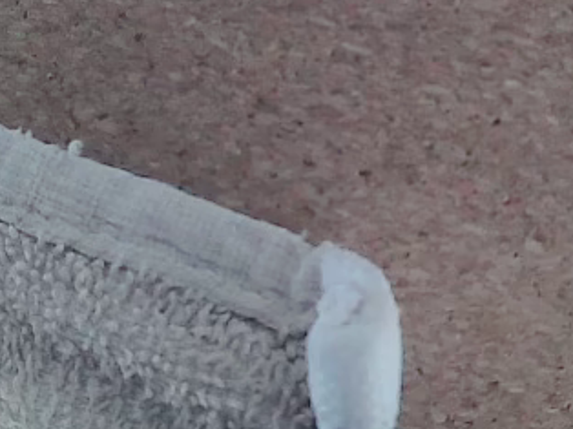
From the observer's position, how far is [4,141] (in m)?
0.107

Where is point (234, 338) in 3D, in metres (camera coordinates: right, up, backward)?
(-0.005, -0.012, -0.100)

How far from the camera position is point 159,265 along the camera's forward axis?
0.334 feet

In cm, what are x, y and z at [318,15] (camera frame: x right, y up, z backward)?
(0.3, 2.0, -10.2)

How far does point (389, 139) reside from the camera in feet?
0.330

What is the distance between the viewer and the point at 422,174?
0.328 feet

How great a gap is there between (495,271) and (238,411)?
0.029m

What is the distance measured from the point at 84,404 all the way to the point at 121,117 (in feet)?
0.103

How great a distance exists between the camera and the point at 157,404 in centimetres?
10.4

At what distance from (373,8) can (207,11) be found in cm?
1.8

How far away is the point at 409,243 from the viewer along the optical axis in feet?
0.330

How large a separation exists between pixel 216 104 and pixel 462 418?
4.1 cm

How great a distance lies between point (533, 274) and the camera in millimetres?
98

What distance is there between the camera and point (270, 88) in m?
0.103

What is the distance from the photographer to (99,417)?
0.105m

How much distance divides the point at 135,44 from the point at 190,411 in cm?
4.0

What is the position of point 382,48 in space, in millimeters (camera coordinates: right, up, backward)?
(10, 17, -100)

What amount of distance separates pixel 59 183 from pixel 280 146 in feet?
0.078
